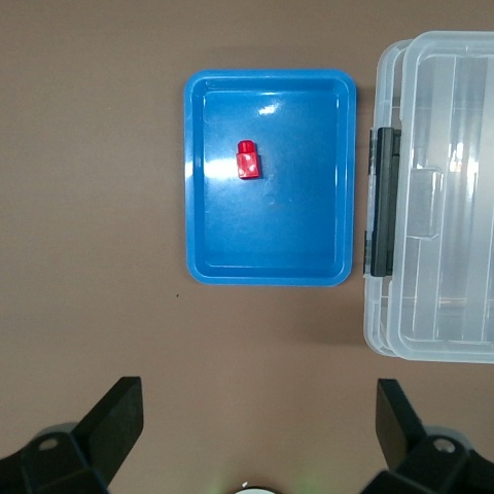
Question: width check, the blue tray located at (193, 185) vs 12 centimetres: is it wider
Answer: Yes.

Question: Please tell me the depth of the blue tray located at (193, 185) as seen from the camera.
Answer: The blue tray located at (193, 185) sits about 632 millimetres away.

